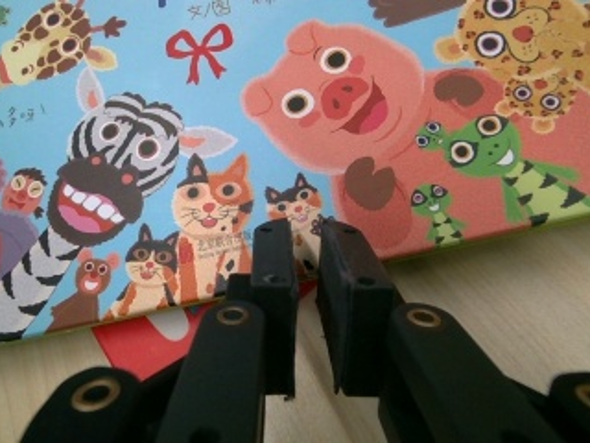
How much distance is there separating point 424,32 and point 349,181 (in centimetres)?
4.5

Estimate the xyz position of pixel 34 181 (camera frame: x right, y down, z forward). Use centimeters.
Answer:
(-7.7, -1.2, 11.3)

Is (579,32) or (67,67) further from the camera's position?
(67,67)

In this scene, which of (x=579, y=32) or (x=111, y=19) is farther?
(x=111, y=19)

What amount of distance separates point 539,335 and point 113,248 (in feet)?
0.392

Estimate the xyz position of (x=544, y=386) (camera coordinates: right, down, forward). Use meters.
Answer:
(0.066, 0.044, 0.111)

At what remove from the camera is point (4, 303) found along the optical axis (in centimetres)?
10.2

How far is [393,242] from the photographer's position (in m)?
0.095

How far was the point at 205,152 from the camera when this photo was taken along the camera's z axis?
106 millimetres

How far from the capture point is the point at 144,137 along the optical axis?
11.1 cm

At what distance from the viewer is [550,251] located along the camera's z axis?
12.8cm

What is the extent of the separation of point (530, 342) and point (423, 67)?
8.1cm

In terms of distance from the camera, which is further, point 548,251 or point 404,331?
point 548,251

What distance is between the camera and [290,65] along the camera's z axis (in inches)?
4.36

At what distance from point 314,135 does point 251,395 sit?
0.229ft

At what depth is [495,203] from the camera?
95mm

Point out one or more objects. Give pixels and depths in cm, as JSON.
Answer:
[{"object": "red book", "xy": [141, 342], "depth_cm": 10.8}, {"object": "cover", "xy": [152, 111], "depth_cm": 11.4}]

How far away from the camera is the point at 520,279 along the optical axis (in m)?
0.125
